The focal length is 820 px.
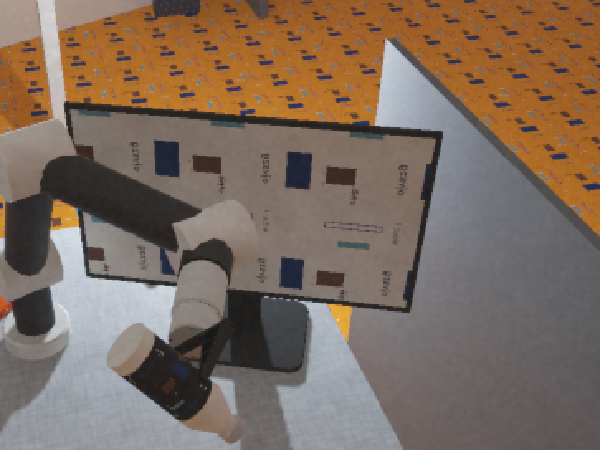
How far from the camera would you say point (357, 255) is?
4.272ft

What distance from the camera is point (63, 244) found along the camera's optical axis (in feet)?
5.22

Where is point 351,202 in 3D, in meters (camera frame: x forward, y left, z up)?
(1.242, -0.076, 0.034)

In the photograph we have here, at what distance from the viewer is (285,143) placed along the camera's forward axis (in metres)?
1.19

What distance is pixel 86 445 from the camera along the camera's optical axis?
1.22m

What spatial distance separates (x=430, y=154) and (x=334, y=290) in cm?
29.5

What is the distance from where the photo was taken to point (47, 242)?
1.21m

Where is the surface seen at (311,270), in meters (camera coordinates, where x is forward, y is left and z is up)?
(1.329, -0.018, -0.073)

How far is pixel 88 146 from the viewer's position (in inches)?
48.04

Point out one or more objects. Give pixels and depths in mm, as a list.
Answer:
- bottle (172,382): 842 mm
- monitor (300,202): 1250 mm

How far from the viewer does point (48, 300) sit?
1.32 meters

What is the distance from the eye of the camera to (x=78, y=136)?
3.973ft

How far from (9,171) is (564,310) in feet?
2.62
